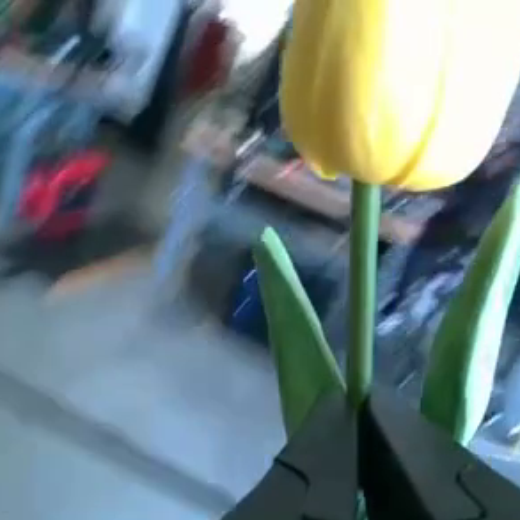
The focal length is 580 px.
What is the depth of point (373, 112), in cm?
9.0
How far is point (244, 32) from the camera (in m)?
3.90
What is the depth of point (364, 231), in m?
0.10
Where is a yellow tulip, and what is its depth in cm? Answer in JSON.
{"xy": [401, 68], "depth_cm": 8.8}
